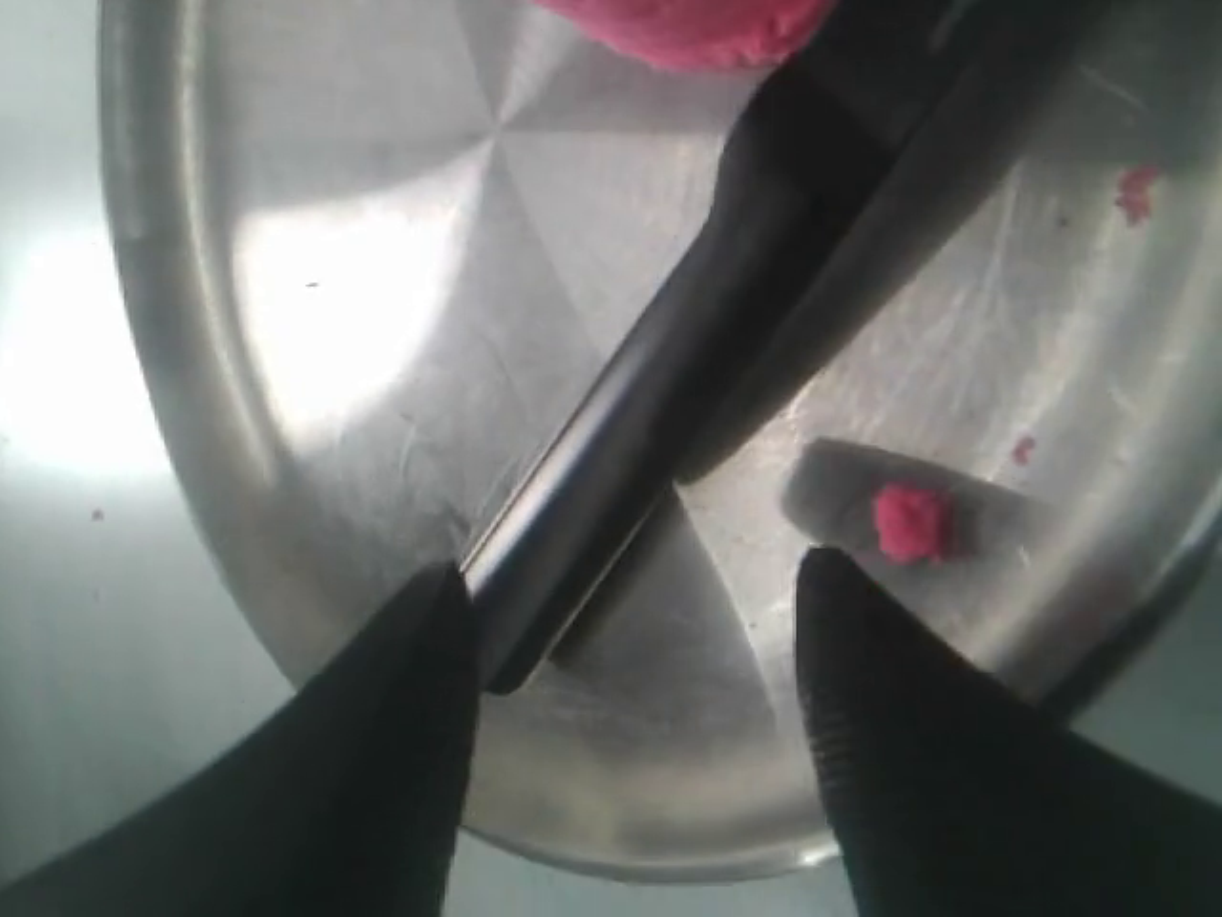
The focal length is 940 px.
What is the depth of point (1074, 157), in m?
0.12
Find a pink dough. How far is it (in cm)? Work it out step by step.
Position in the image: (909, 516)
Opposite edges: (875, 523), (949, 523)
Span in the image = 949 − 875 = 74 px
Actual span ≈ 1.1 cm
Depth = focal length × actual span ÷ span in the image = 940 × 1.1 ÷ 74 = 14.0 cm
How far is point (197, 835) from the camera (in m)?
0.06
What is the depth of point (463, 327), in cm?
20.0
